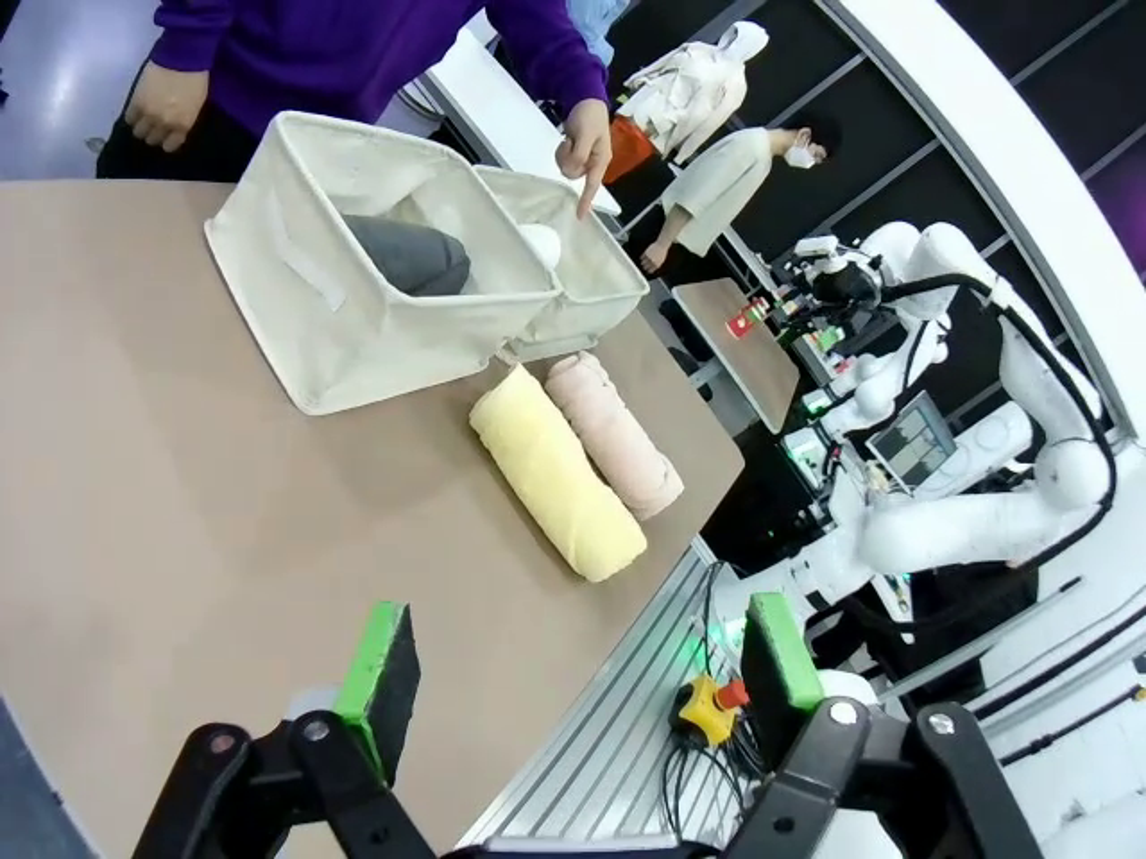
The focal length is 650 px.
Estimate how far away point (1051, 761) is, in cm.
177.0
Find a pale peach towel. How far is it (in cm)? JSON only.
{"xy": [615, 432], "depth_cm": 75.4}
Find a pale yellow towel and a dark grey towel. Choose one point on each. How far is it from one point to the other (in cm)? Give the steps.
Pale yellow towel: pixel (554, 473), depth ≈ 60.5 cm
Dark grey towel: pixel (416, 255), depth ≈ 60.5 cm
Offset across the image ≈ 25.2 cm
Depth offset = 60.5 - 60.5 = 0.0 cm
Distance = sqrt(offset across the image^2 + depth offset^2) = sqrt(25.2^2 + 0.0^2) = 25.2 cm
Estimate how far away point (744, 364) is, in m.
2.374
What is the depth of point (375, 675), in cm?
11.2
